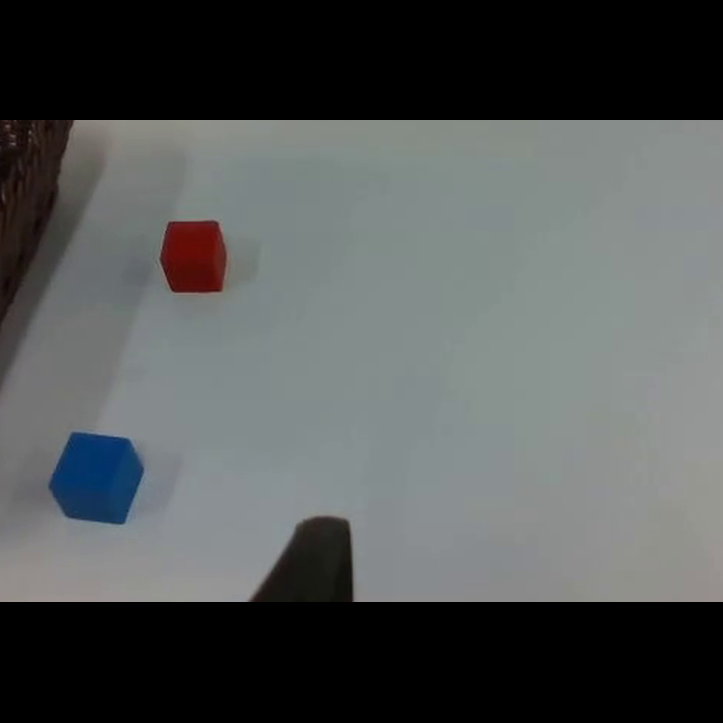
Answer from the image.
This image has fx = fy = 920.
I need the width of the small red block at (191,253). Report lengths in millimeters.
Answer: About 36 mm
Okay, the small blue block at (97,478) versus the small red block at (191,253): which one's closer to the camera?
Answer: The small blue block
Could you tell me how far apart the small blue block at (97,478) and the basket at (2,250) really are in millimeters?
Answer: About 132 mm
